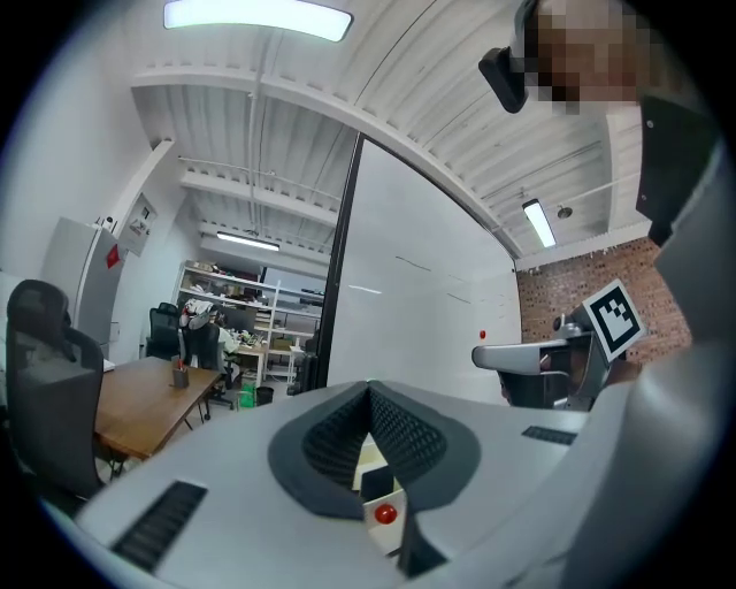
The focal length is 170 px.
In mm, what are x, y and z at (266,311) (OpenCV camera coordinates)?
(-2380, 410, 3650)

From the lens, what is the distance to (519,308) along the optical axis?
0.998m

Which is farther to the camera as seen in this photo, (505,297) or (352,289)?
(505,297)

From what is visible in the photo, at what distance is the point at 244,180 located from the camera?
6.809ft

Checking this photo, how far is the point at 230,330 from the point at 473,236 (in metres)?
3.825

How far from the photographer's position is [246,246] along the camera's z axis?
13.139 feet

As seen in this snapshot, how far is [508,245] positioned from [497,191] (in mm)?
1409

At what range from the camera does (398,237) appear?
42.4 centimetres

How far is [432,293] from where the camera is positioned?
0.459 m

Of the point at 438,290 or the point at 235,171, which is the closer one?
the point at 438,290

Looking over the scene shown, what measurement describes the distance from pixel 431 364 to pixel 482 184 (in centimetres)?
266.2

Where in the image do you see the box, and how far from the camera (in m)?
(372, 452), 0.286 m

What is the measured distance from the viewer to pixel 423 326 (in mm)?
419

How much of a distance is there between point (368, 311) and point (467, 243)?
0.559 m

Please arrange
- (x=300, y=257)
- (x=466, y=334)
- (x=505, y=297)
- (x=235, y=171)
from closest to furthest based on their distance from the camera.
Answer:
1. (x=466, y=334)
2. (x=505, y=297)
3. (x=235, y=171)
4. (x=300, y=257)

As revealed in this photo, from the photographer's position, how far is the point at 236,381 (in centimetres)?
239.6

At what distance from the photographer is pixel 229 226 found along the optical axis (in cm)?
331.2

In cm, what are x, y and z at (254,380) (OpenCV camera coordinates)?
(-210.6, 159.6, 265.5)
